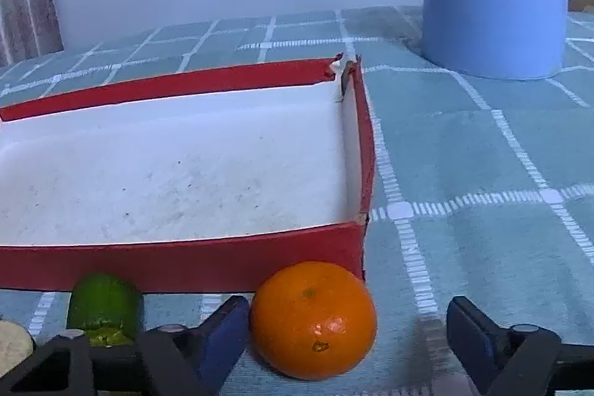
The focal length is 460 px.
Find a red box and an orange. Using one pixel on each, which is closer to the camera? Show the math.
Red box: pixel (246, 168), depth: about 27.3 cm
Orange: pixel (314, 316), depth: about 14.4 cm
Compare the depths: 14.4 < 27.3
Closer to the camera: orange
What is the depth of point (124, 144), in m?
0.306
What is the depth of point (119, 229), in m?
0.229
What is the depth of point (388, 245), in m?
0.214
